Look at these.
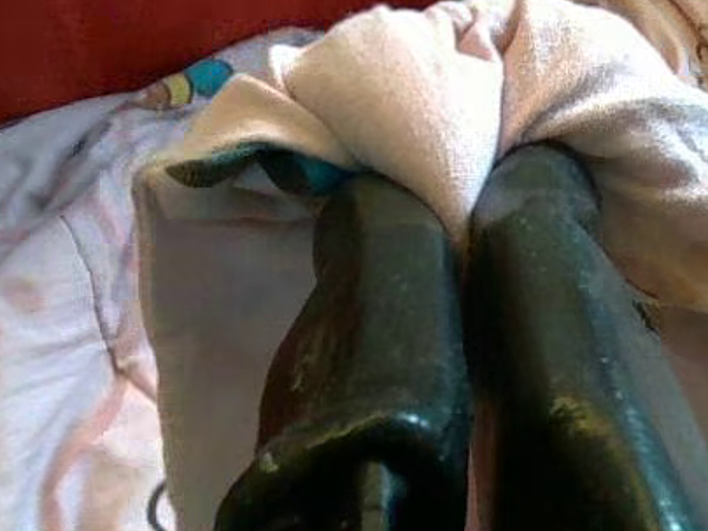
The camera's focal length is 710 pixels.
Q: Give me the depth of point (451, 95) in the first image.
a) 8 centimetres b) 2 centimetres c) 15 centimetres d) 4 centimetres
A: a)
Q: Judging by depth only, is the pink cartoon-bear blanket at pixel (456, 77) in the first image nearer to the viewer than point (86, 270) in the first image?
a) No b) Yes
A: b)
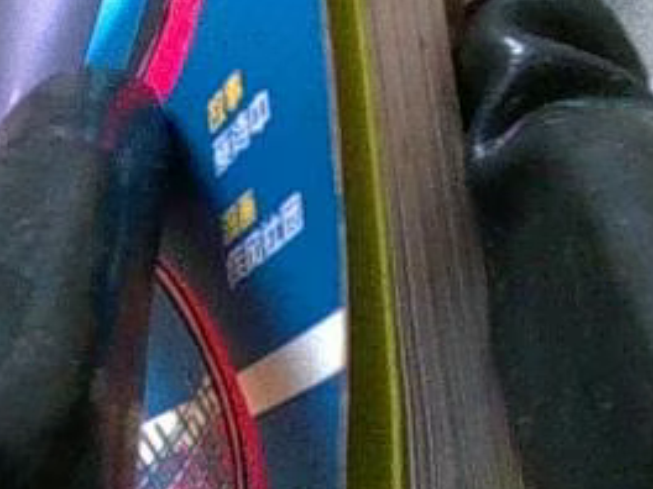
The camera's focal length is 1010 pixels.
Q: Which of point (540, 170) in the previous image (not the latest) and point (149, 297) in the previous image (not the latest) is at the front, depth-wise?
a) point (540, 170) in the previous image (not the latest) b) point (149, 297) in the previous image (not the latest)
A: a)
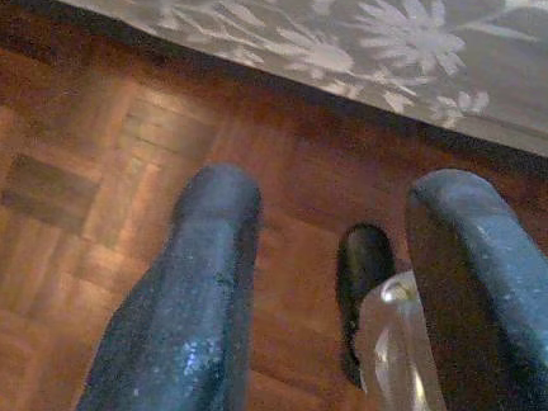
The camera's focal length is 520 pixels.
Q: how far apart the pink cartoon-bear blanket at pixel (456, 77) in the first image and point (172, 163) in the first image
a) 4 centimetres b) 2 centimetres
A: a)
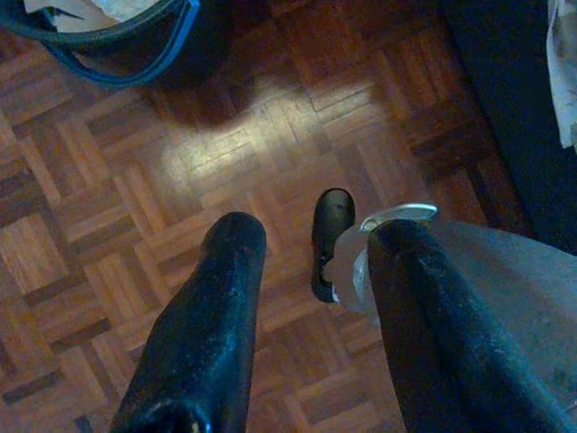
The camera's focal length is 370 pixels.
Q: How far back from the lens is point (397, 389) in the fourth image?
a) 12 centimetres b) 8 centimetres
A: b)
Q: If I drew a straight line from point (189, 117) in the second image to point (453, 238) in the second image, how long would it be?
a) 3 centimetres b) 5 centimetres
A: a)
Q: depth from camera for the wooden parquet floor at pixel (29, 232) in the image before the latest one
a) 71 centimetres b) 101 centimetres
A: a)
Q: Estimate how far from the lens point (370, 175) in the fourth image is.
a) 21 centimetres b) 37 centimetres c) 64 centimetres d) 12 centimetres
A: c)
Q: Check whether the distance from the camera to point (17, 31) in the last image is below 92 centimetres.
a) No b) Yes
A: b)
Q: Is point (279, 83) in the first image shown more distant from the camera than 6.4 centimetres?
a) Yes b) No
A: a)
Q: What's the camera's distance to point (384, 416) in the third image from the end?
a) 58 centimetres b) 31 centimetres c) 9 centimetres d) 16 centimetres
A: c)
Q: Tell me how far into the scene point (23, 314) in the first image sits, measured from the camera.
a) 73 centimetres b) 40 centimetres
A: b)
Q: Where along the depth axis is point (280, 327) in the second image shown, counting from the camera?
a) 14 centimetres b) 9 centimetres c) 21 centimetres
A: b)
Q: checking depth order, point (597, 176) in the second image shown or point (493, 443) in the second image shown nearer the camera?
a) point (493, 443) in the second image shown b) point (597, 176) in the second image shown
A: b)
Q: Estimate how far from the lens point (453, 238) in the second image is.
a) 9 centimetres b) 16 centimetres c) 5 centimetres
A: a)
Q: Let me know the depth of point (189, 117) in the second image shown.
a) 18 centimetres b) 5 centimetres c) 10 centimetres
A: c)
